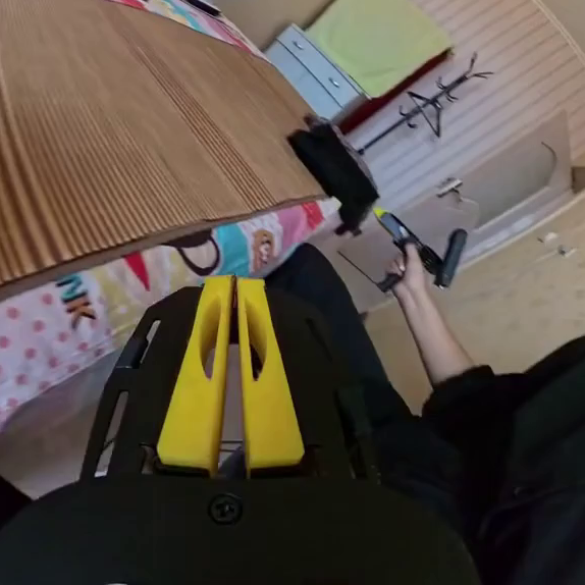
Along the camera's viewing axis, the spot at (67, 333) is 19.9 cm out.
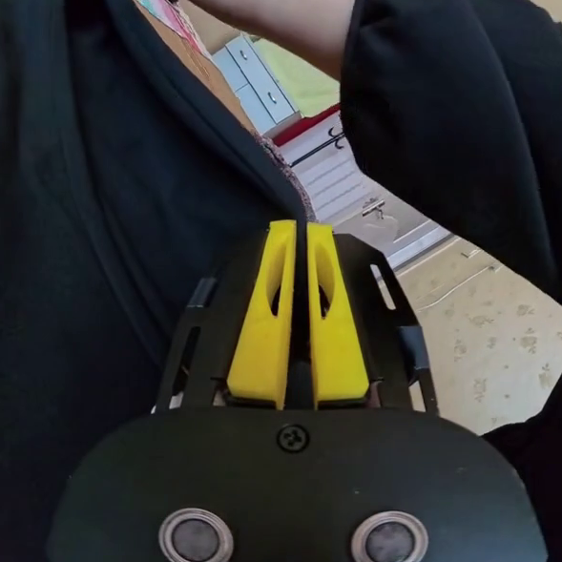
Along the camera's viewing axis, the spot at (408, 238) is 263.1 cm out.
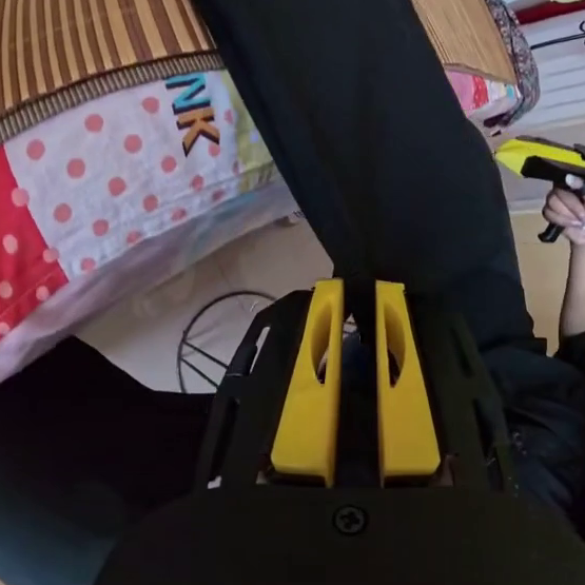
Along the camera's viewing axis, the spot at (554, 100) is 145.9 cm out.
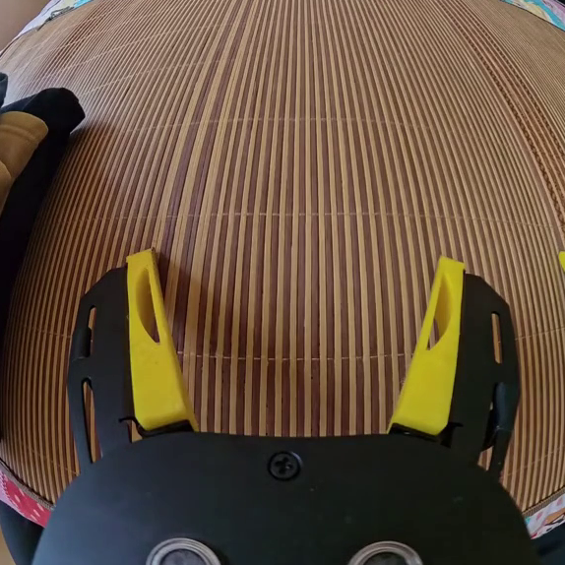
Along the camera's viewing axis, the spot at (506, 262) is 13.0 cm out.
